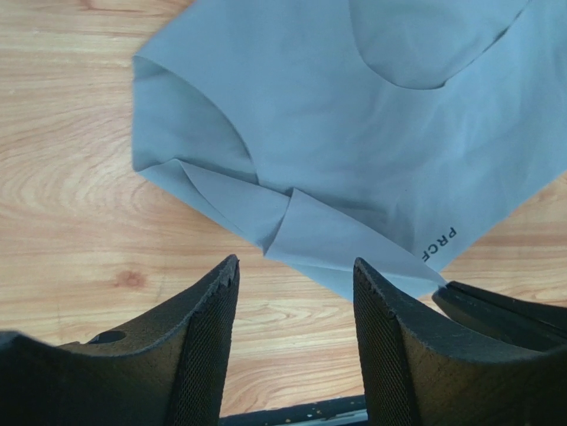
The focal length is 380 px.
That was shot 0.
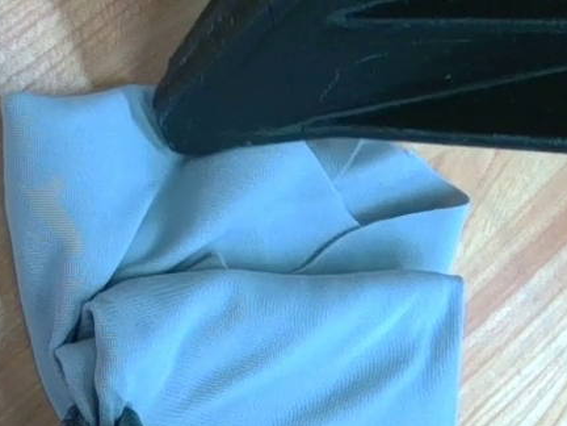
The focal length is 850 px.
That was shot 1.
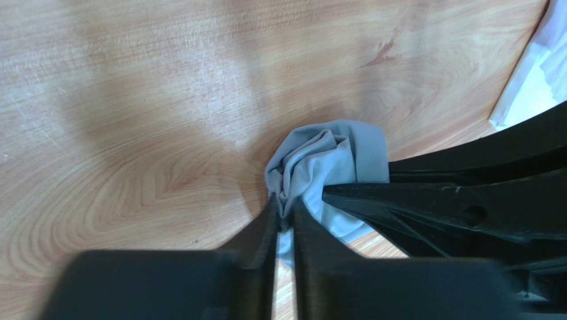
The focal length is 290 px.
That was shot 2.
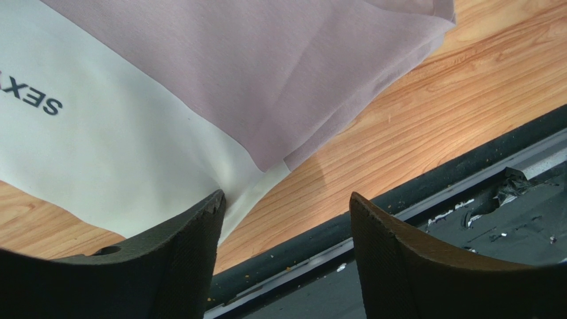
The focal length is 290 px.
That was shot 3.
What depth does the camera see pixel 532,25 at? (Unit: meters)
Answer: 0.173
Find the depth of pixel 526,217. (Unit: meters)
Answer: 0.227
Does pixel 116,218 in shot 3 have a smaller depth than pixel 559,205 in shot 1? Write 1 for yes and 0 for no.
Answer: 1
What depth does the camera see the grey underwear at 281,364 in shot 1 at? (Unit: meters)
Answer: 0.155
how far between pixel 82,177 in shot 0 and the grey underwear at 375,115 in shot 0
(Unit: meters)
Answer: 0.162
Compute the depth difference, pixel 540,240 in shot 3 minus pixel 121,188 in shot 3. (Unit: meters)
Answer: 0.102
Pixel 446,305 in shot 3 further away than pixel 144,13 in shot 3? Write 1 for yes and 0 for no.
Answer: 0
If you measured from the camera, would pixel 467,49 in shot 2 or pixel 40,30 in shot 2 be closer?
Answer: pixel 40,30 in shot 2
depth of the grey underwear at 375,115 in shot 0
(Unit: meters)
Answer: 0.220
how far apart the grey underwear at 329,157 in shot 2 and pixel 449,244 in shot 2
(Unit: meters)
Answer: 0.071
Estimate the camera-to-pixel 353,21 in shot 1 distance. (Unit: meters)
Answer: 0.126
